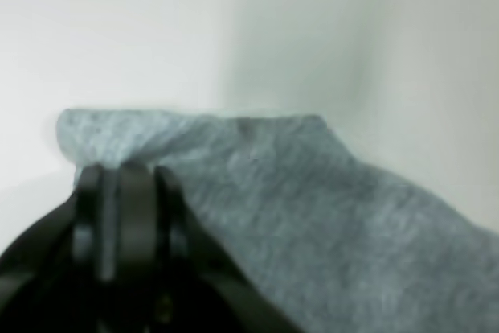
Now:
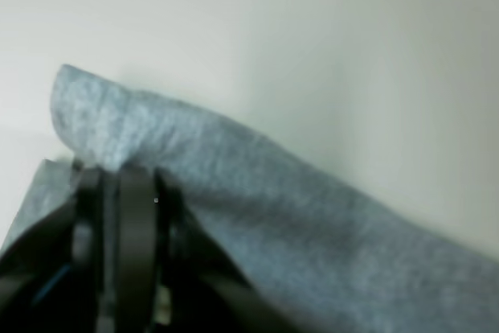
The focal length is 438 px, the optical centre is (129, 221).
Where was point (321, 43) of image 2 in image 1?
[394, 112]
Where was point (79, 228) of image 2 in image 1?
on the gripper
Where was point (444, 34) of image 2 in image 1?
out of view
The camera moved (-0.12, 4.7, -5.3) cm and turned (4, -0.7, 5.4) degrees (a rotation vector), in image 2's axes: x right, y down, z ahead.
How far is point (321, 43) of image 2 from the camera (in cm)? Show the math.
Match in image 1: (394, 112)
Lens distortion: small
Corrected for the turn = (394, 112) rotated by (-4, 0.7, -5.4) degrees = (387, 119)
Shift in y = 119 - 43 = 76 px
Pixels from centre = 119 - 221 = -102 px
Depth = (focal length × move down - pixels from centre × move ahead) / shift = (438 × 4.7 - (-102) × (-5.3)) / 76 = (2058.6 - 540.6) / 76 = 1518 / 76 = 20.0 cm
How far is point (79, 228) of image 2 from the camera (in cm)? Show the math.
Match in image 1: it moves with the camera, so can't triangulate
Estimated depth ≈ 9.5 cm
